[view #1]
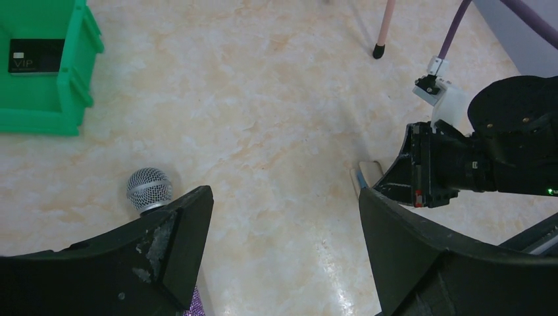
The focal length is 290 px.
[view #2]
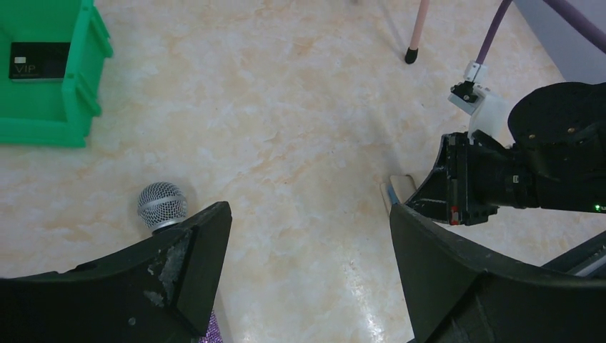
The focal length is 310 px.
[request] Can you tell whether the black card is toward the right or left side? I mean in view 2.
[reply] Left
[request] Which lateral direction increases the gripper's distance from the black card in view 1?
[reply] Right
